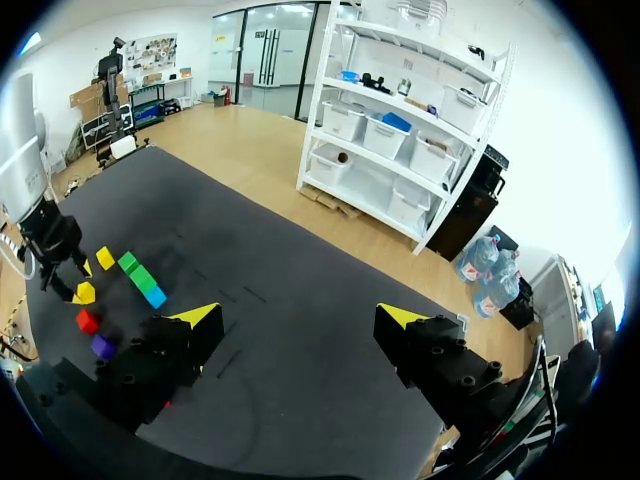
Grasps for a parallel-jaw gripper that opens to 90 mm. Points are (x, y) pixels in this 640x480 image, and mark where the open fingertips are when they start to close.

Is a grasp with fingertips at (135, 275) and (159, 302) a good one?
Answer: Yes

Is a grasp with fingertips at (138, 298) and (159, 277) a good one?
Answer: Yes

